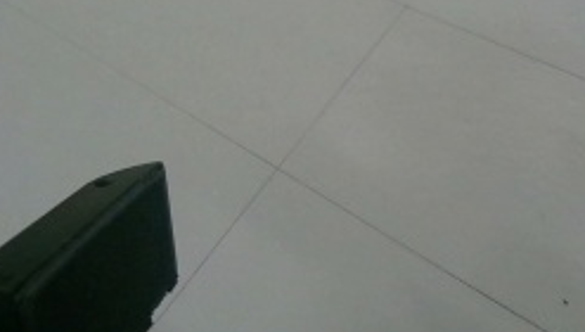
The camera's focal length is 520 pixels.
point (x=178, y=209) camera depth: 21.0 centimeters
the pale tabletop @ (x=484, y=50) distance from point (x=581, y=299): 10.4 centimeters
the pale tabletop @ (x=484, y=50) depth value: 20.4 centimeters
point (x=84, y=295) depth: 7.1 centimeters
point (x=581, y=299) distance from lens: 15.4 centimeters
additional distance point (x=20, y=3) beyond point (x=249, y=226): 9.3 centimeters
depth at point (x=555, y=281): 15.9 centimeters
